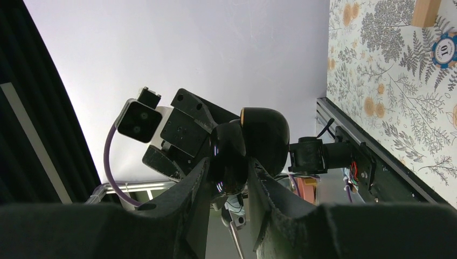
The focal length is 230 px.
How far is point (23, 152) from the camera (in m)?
1.81
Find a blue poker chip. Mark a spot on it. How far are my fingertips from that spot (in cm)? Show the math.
Where the fingertips would meet: pixel (229, 160), depth ≈ 14.9 cm
Blue poker chip: pixel (443, 48), depth ≈ 27.3 cm
Forward = object depth - fingertip depth = 27.3 - 14.9 = 12.4 cm
Right of the fingertips ≈ 25.2 cm
Down from the fingertips ≈ -11.7 cm
Distance = √(forward² + right² + down²) = √(12.4² + 25.2² + (-11.7)²) = 30.4 cm
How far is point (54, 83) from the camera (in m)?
2.06
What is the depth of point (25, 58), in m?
1.88
